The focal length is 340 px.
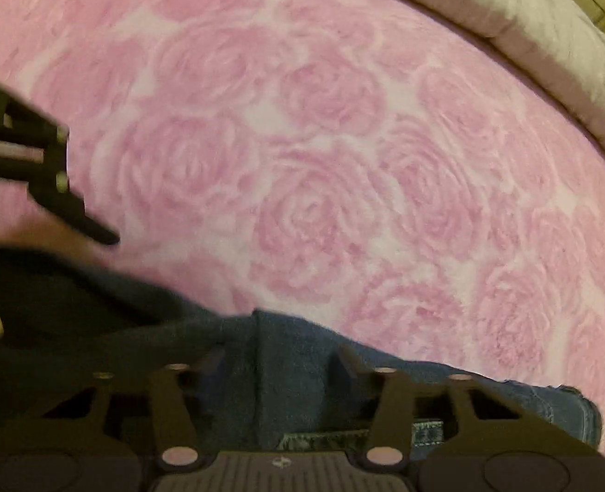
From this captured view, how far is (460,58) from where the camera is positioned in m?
0.392

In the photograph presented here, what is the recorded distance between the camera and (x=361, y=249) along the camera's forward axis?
0.248m

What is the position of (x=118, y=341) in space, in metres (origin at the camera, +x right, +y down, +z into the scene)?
(-0.095, 0.048, 0.154)

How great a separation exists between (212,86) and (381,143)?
0.153 metres

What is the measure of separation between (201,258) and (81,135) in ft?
0.479

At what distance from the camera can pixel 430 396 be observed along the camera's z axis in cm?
8.5

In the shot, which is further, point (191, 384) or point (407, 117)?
point (407, 117)

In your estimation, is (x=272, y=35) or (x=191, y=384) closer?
(x=191, y=384)

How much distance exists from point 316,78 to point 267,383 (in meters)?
0.269

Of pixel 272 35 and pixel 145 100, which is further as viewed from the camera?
pixel 272 35

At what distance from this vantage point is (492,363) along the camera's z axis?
246mm

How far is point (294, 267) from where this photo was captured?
0.231 m

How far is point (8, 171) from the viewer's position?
0.376 ft

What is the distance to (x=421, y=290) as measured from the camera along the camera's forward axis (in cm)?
25.0

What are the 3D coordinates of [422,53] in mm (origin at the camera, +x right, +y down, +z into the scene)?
(153, -245, 365)

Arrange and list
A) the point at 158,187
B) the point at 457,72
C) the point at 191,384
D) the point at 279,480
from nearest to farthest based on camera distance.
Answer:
the point at 279,480
the point at 191,384
the point at 158,187
the point at 457,72

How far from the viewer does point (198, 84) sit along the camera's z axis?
263mm

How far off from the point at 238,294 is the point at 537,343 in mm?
282

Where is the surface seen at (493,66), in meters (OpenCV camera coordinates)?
(0.296, -0.282, 0.418)

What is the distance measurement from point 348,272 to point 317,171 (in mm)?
82

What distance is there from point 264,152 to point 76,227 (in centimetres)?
14.8

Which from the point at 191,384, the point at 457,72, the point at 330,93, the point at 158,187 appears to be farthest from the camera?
the point at 457,72

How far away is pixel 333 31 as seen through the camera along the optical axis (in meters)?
0.334
